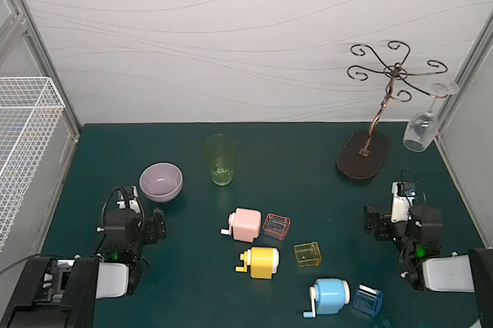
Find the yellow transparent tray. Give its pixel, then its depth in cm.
(310, 252), 96.6 cm
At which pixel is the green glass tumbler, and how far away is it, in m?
(221, 157), 1.002 m
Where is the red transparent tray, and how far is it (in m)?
(278, 229), 0.995 m
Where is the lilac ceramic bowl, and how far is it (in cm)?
(162, 181), 104.7 cm
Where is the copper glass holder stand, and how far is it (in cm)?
(365, 152), 114.4 cm
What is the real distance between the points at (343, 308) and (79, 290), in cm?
57.4
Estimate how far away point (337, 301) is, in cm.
80.9
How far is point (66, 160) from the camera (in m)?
1.208
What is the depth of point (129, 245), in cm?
75.9
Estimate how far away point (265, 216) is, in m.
0.995
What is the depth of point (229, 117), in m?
1.241
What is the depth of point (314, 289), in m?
0.827
